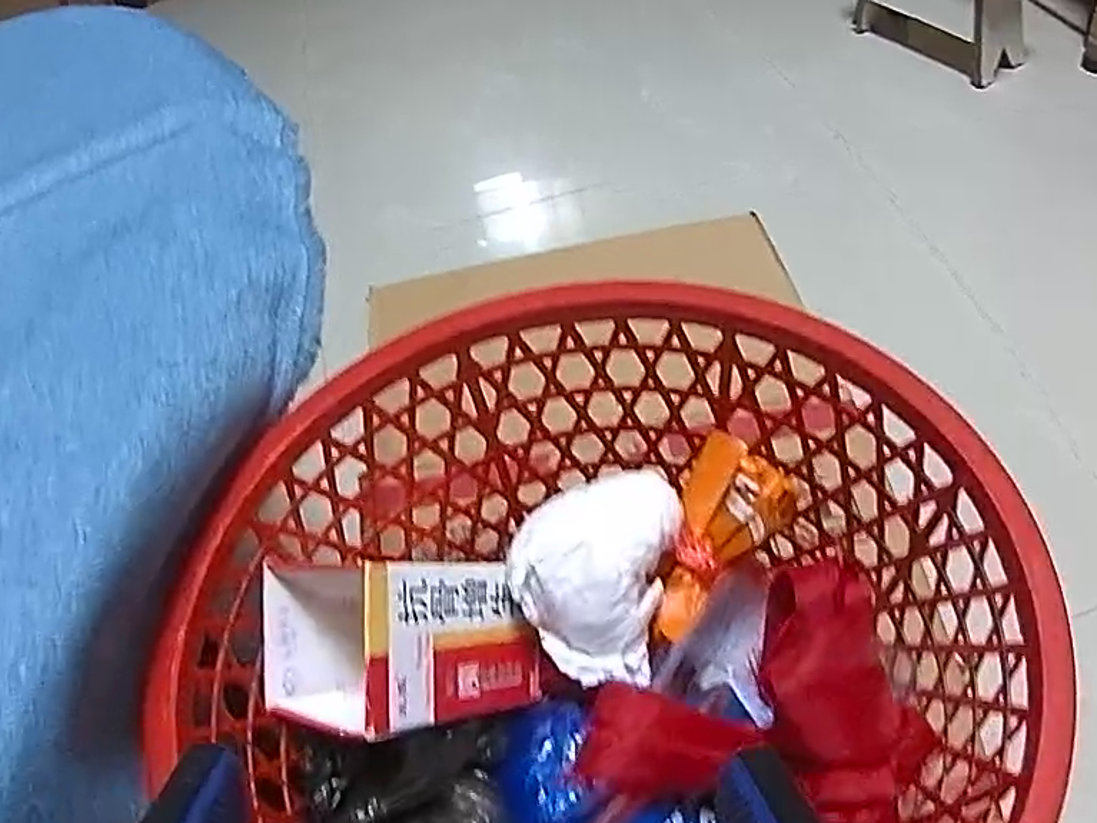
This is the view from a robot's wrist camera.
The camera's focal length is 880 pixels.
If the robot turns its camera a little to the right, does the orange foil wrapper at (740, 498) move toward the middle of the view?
yes
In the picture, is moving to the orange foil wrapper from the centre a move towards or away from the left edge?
away from
